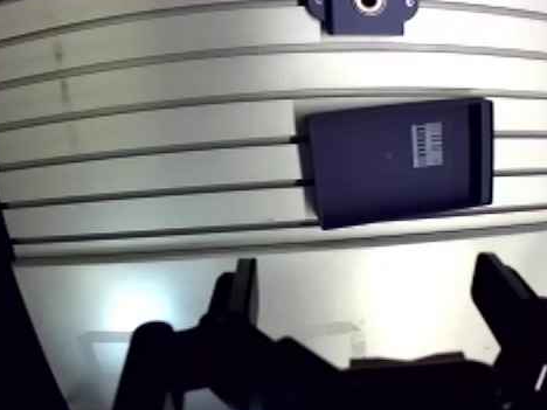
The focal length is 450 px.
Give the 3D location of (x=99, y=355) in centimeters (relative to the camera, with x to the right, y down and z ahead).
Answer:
(-24.5, 21.0, 57.1)

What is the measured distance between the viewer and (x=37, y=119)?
1.540ft

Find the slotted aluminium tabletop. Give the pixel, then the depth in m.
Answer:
(146, 131), 0.477 m

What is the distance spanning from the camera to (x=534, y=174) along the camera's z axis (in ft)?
1.67

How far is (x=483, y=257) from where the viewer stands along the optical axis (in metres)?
0.15

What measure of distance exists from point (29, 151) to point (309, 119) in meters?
0.33

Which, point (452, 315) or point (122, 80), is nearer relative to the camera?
point (122, 80)

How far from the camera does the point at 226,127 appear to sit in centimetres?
47.9

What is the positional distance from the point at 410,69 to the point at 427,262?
0.24 meters

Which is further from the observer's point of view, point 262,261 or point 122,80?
point 262,261

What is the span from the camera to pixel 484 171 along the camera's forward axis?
0.47 meters

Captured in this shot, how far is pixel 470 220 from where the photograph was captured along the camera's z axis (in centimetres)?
52.8

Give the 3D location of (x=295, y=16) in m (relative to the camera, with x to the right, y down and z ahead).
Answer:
(0.021, -0.196, 0.438)

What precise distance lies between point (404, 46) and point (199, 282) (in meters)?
0.36

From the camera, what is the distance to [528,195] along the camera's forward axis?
518 mm

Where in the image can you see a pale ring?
(366, 1)

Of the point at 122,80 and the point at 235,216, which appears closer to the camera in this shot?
the point at 122,80

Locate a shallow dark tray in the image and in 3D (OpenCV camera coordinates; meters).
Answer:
[357, 166], at (0.092, -0.043, 0.492)

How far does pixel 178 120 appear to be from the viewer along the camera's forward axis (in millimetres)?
474

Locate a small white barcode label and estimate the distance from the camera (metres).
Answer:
[428, 144], 0.484 metres

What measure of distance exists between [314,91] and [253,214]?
0.510 ft
